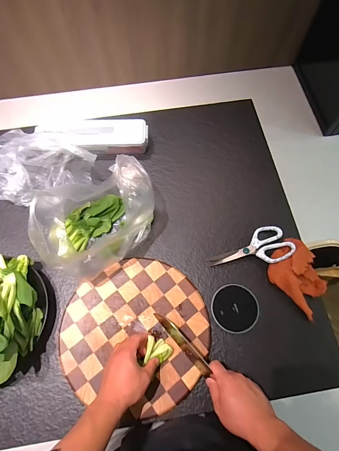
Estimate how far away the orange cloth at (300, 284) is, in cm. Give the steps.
Opposite edges: (275, 249), (322, 295)
Actual size ≈ 15.1 cm
Size in the image = √((322 − 275)² + (295 − 249)²) = 66 px
Focal length ≈ 270 px
Distance = focal length × actual size / size in the image = 270 × 15.1 / 66 = 61.8 cm
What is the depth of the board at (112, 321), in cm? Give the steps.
Opposite edges: (134, 257), (134, 419)
Actual size ≈ 36.0 cm
Size in the image = 419 − 257 = 162 px
Distance = focal length × actual size / size in the image = 270 × 36.0 / 162 = 60.0 cm
